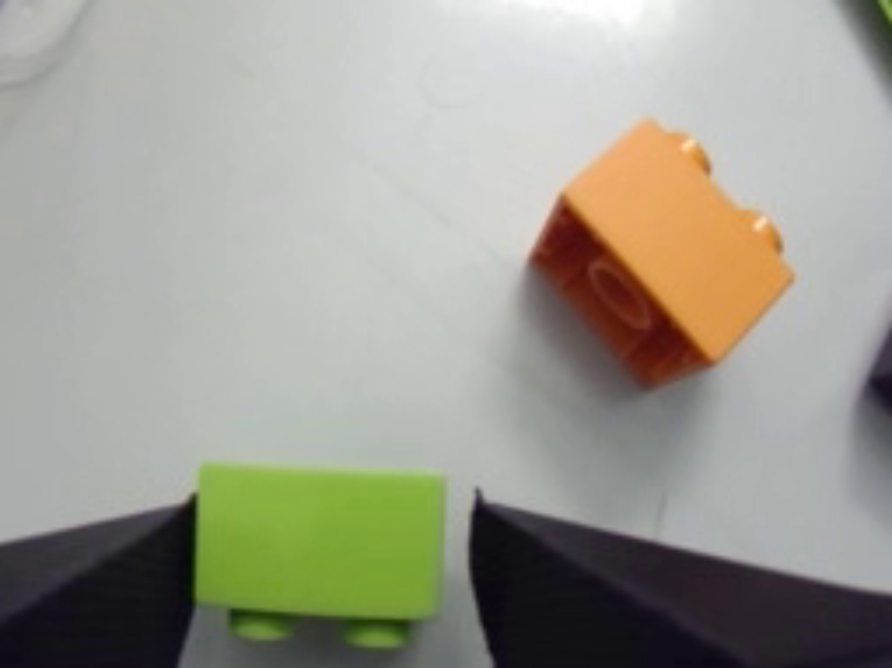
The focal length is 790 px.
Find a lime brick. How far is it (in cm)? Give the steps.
Location: (316, 533)
Endpoints: (193, 550), (441, 562)
Apparent size = sqrt((441 - 193)**2 + (562 - 550)**2) = 248 px
Real size ~ 3.0 cm
Distance = focal length * real size / apparent size = 790 * 3.0 / 248 = 9.6 cm
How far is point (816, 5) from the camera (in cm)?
13.8
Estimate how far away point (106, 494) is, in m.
0.131
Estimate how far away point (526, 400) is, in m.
0.128
